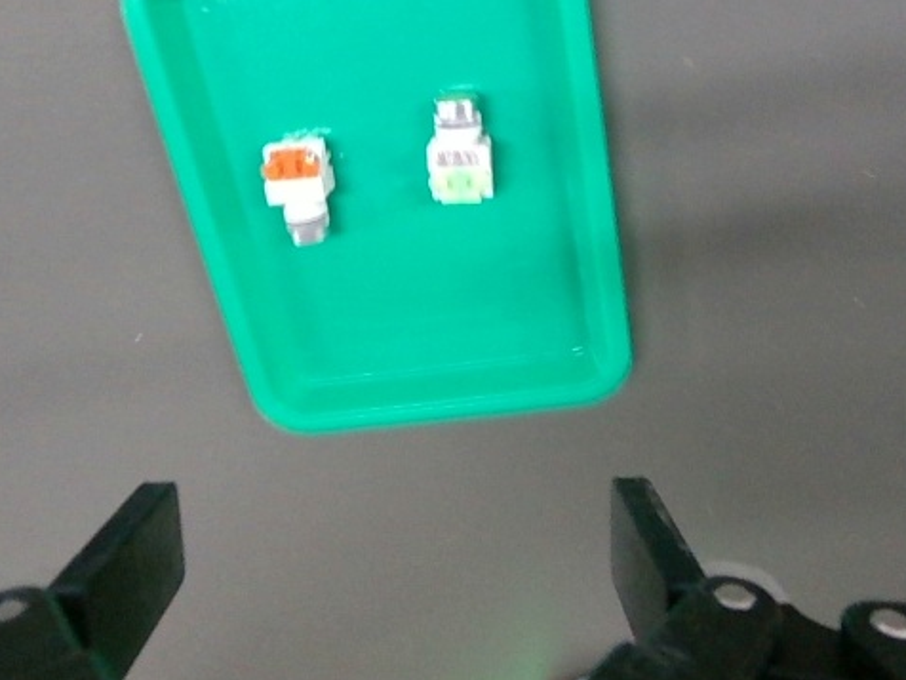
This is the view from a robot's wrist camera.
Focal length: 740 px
Hey, is the green tray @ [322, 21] within 0.2 meters of your fingertips right now? Answer yes or no.
No.
